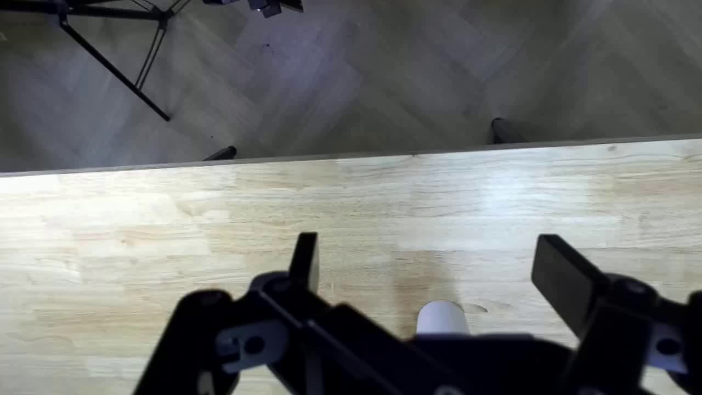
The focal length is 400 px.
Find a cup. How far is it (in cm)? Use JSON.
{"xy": [441, 318], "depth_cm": 55.3}
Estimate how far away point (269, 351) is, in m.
0.12
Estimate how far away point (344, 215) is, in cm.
55.9
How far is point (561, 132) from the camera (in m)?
1.26
